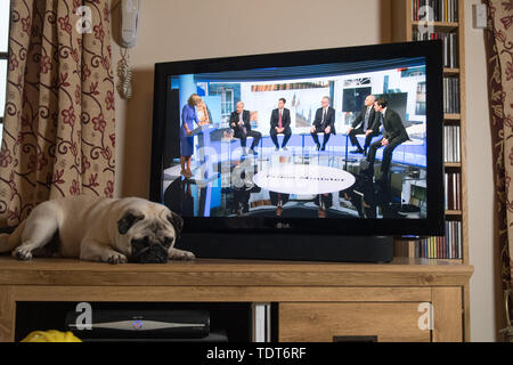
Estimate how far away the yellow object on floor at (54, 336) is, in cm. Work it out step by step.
Edges: (20, 341), (81, 341)
Physical span ≈ 8.5 cm
Span in the image = 81 − 20 = 61 px
Focal length ≈ 520 px
Distance = focal length × physical span ÷ span in the image = 520 × 8.5 ÷ 61 = 72.5 cm
